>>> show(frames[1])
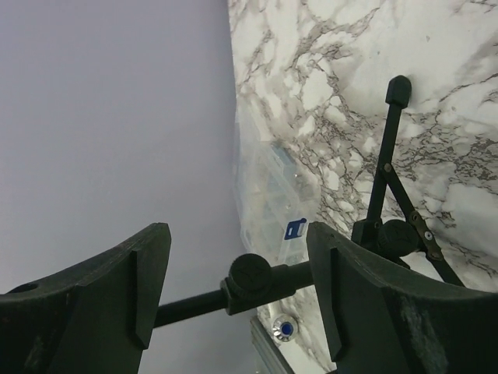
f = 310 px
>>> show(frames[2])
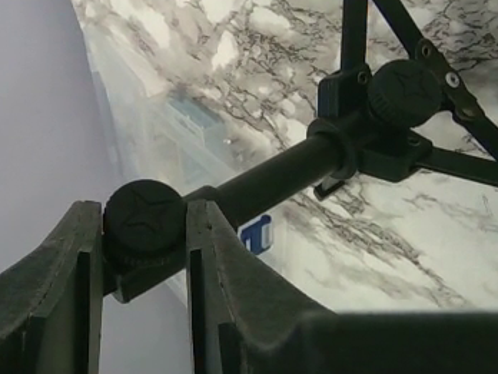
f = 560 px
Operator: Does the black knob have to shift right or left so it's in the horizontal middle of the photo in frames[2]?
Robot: left
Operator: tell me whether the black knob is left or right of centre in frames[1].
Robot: right
